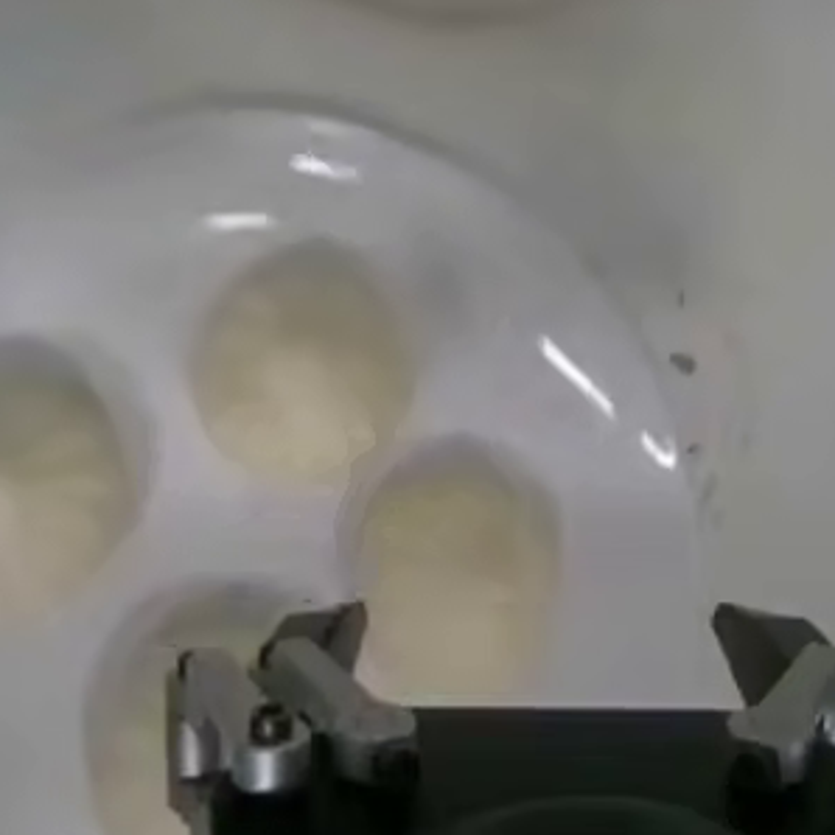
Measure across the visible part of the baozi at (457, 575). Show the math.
Physical size ≈ 7.8 cm
Edge pixels: (359, 592), (558, 558)
Apparent size = √((558 − 359)² + (592 − 558)²) = 202 px
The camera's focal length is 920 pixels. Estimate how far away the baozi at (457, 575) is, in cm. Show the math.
Depth = focal length × physical size ÷ apparent size = 920 × 7.8 ÷ 202 = 35.5 cm
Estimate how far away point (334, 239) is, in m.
0.343
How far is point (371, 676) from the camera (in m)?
0.332
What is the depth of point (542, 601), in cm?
35.6
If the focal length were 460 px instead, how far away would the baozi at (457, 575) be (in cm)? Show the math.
Depth = focal length × physical size ÷ apparent size = 460 × 7.8 ÷ 202 = 17.8 cm
